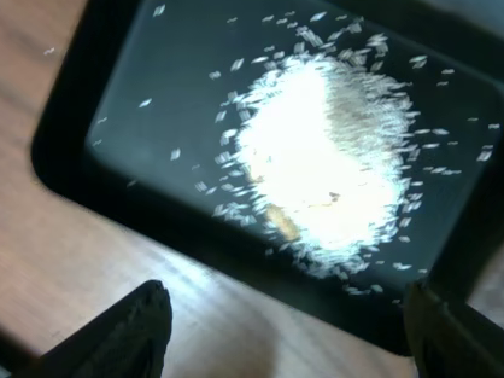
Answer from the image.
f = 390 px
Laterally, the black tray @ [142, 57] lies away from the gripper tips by 94 mm left.
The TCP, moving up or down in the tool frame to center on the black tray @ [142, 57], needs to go 20 mm up.
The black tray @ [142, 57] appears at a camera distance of 261 mm.
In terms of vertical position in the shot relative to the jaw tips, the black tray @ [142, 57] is further up.
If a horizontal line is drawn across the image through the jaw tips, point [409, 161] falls above it.
